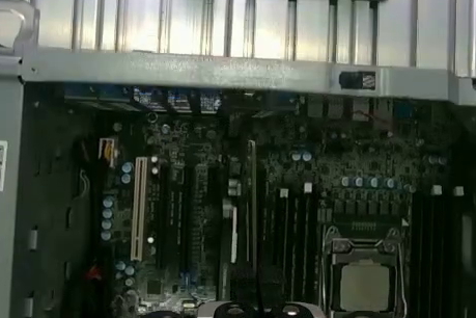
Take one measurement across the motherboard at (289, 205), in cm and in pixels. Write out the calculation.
Real size ≈ 27.3 cm
Edges: (101, 205), (411, 205)
Apparent size = 411 − 101 = 310 px
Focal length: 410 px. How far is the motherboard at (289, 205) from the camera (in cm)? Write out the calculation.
Distance from the camera = focal length × real size ÷ apparent size = 410 × 27.3 ÷ 310 = 36.1 cm
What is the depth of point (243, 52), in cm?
38.5
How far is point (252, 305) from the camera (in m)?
0.13
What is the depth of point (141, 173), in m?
0.34
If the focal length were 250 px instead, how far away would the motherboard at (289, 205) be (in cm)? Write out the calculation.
Distance from the camera = focal length × real size ÷ apparent size = 250 × 27.3 ÷ 310 = 22.0 cm
